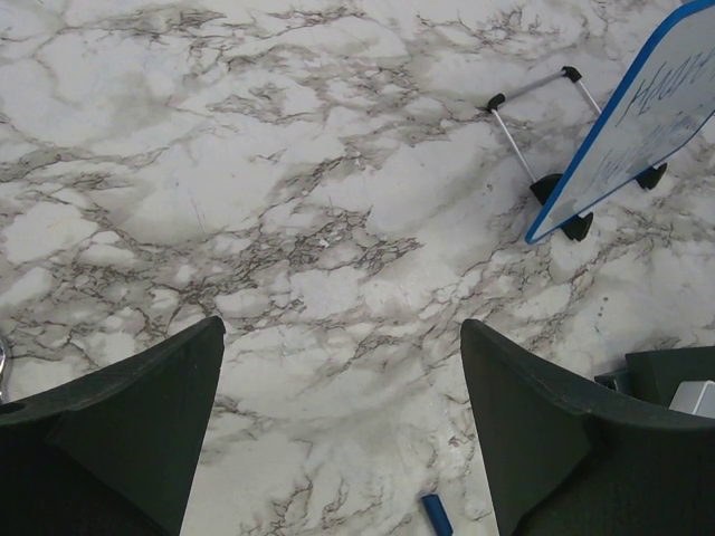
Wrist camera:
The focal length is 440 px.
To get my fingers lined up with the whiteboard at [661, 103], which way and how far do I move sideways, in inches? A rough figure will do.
10 in right
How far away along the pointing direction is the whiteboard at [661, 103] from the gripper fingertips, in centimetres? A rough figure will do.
about 24 cm
